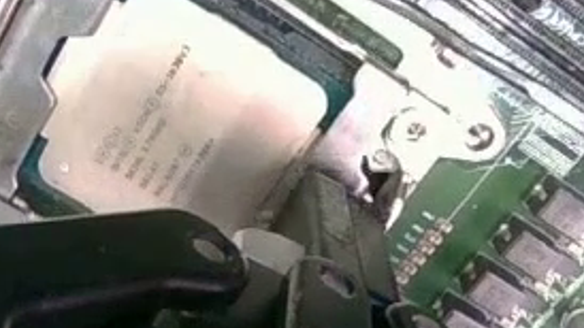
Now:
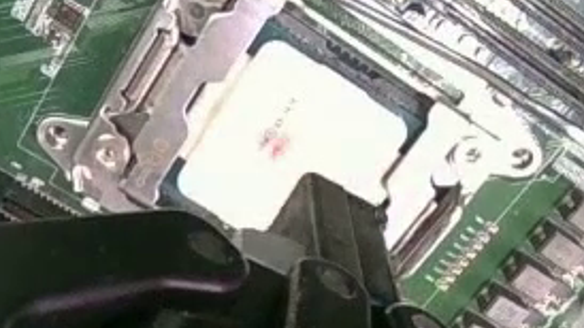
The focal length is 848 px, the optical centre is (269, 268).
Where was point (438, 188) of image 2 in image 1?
[371, 175]
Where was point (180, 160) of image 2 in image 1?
[40, 139]
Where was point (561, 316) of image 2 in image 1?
out of view
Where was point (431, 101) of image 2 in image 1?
[359, 62]
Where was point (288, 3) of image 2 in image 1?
out of view
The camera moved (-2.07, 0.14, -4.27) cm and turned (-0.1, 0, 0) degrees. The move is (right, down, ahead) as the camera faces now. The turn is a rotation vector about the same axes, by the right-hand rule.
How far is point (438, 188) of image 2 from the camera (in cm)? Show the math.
Match in image 1: (371, 175)
Lens distortion: small
Corrected for the turn = (371, 175) rotated by (0.1, 0, 0) degrees = (371, 174)
Parallax in x = 371 − 438 = -67 px
Pixels from centre = 371 − 269 = 102 px
Depth = (focal length × move right − pixels from centre × move ahead) / parallax = (848 × (-2.07) − 102 × (-4.27)) / (-67) = (-1755.36 − (-435.54)) / (-67) = -1319.82 / (-67) = 19.7 cm
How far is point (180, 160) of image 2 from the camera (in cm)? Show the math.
Match in image 1: (40, 139)
Lens distortion: small
Corrected for the turn = (40, 139) rotated by (0.1, 0, 0) degrees = (40, 137)
Parallax in x = 40 − 180 = -140 px
Pixels from centre = 40 − 269 = -229 px
Depth = (focal length × move right − pixels from centre × move ahead) / parallax = (848 × (-2.07) − (-229) × (-4.27)) / (-140) = (-1755.36 − 977.83) / (-140) = -2733.19 / (-140) = 19.5 cm
